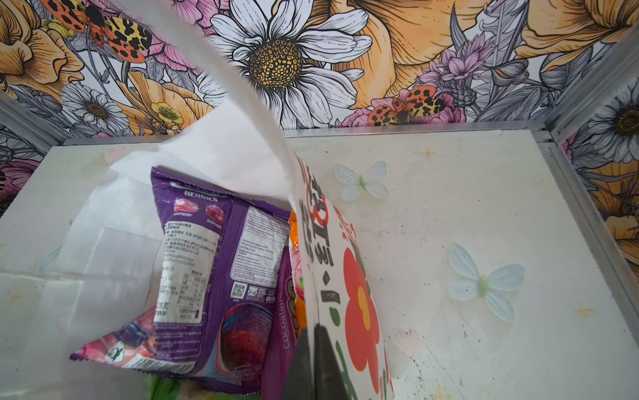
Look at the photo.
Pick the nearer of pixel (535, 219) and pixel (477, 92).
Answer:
pixel (535, 219)
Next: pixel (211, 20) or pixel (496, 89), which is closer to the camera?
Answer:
pixel (211, 20)
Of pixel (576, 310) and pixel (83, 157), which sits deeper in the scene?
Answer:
pixel (83, 157)
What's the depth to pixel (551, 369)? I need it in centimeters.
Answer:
about 28.2cm
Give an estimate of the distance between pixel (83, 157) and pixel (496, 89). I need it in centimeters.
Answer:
about 91.6cm
